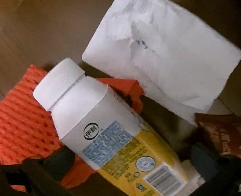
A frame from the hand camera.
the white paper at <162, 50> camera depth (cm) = 16.0
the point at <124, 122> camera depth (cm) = 12.6
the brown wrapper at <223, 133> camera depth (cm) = 14.9
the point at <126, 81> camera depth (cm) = 15.5
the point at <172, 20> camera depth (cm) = 15.5
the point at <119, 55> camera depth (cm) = 16.4
